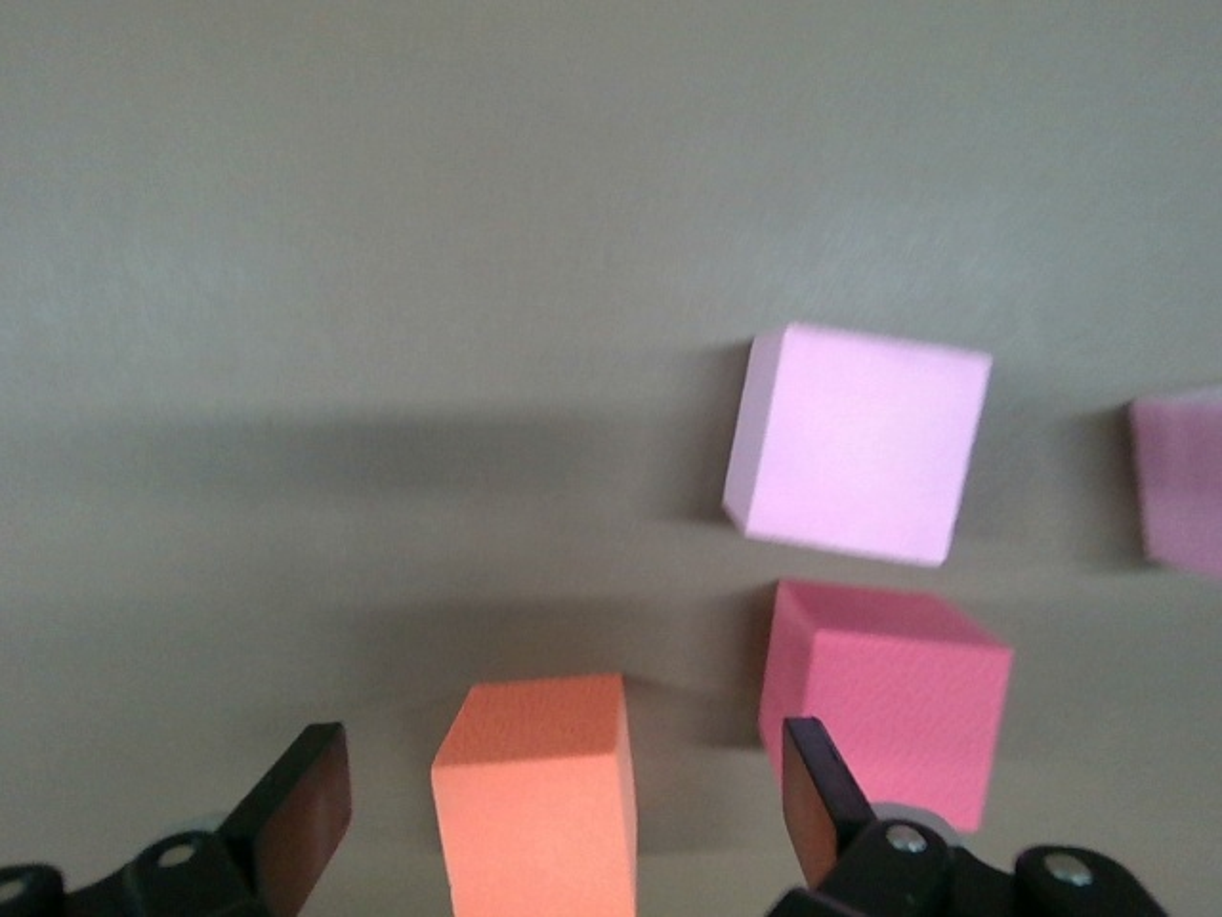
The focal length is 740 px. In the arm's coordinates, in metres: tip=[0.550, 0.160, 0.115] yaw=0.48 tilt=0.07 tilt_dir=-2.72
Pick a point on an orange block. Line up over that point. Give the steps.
Orange block: at (531, 765)
Where the gripper would land: (605, 584)
Gap right in the picture ≈ -0.019 m
Gap up in the picture ≈ -0.039 m
Picture right, in the arm's axes = (cos(yaw), sin(yaw)) = (cos(0.48), sin(0.48)) = (0.887, 0.462)
Picture up, in the arm's axes = (-sin(yaw), cos(yaw)) = (-0.462, 0.887)
Move = gap right × picture right + gap up × picture up = -0.019 × (0.887, 0.462) + (-0.039) × (-0.462, 0.887) = (0.001, -0.043) m
Target = tip + move = (0.550, 0.160) + (0.001, -0.043) = (0.551, 0.117) m
Distance to move = √(0.001² + (-0.043)²) = 0.043 m
Lined up before moving (within 0.02 m)? 0.043 ≥ 0.02, so no
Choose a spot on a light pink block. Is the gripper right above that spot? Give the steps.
Light pink block: at (1177, 428)
Where the gripper would land: (605, 584)
Gap right in the picture ≈ 0.193 m
Gap up in the picture ≈ 0.059 m
Picture right, in the arm's axes = (cos(yaw), sin(yaw)) = (cos(0.48), sin(0.48)) = (0.887, 0.462)
Picture up, in the arm's axes = (-sin(yaw), cos(yaw)) = (-0.462, 0.887)
Move = gap right × picture right + gap up × picture up = 0.193 × (0.887, 0.462) + 0.059 × (-0.462, 0.887) = (0.144, 0.141) m
Target = tip + move = (0.550, 0.160) + (0.144, 0.141) = (0.694, 0.301) m
Distance to move = √(0.144² + 0.141²) = 0.202 m
Lined up (within 0.02 m)? 0.202 ≥ 0.02, so no
